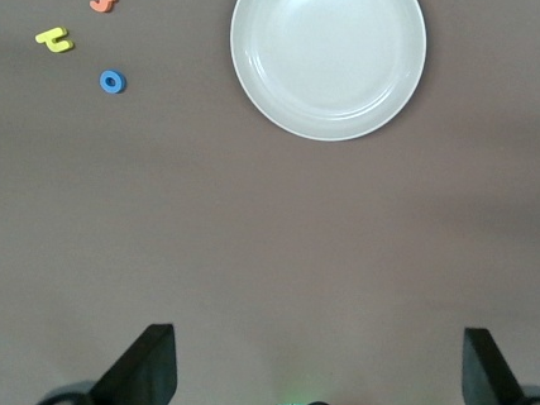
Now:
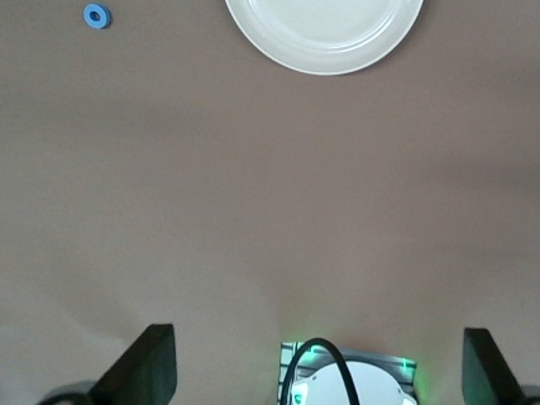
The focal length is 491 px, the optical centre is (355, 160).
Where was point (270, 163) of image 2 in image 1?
[271, 224]
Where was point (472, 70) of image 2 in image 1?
[467, 138]
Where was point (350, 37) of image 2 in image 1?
[353, 106]
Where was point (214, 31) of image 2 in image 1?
[223, 97]
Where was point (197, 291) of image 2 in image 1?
[194, 351]
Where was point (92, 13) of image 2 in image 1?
[108, 79]
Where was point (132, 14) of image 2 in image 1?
[146, 81]
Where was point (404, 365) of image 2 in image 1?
out of view
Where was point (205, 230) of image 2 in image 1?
[205, 289]
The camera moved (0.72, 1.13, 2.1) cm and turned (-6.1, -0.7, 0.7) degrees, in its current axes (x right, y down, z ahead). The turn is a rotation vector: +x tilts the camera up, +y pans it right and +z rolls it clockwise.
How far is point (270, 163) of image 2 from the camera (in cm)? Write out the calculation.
Same point in image 1: (271, 224)
Lens distortion: small
Corrected for the turn = (271, 224) rotated by (6.1, 0.7, -0.7) degrees = (278, 172)
Parallax in y = 172 − 163 = 9 px, too small to triangulate
Estimated depth ≈ 57.8 cm
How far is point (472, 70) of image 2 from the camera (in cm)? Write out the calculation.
Same point in image 1: (467, 138)
Lens distortion: small
Corrected for the turn = (467, 138) rotated by (6.1, 0.7, -0.7) degrees = (474, 84)
Parallax in y = 84 − 70 = 14 px
Pixels from centre = 84 − 160 = -76 px
Depth = (focal length × move down − pixels from centre × move ahead) / parallax = (491 × 1.13 − (-76) × 2.1) / 14 = (554.83 − (-159.6)) / 14 = 714.43 / 14 = 51.0 cm
